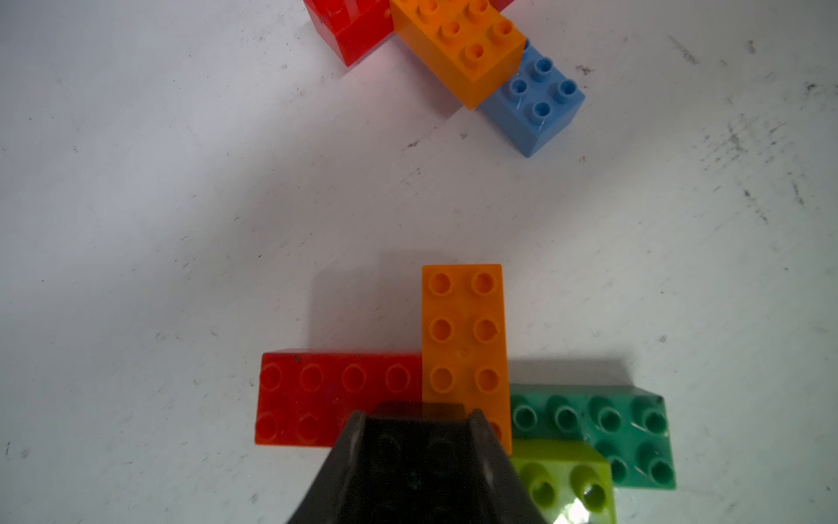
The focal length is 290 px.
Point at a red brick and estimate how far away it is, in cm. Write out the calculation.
Location: (317, 395)
Endpoints: (258, 398), (421, 400)
Size in pixels = sqrt((421 - 258)^2 + (400 - 398)^2) = 163 px
Physical size ≈ 5.7 cm
Depth = focal length * physical size / size in pixels = 290 * 5.7 / 163 = 10.1 cm
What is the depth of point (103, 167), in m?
0.170
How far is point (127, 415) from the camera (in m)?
0.142
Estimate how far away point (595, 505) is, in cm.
9.2
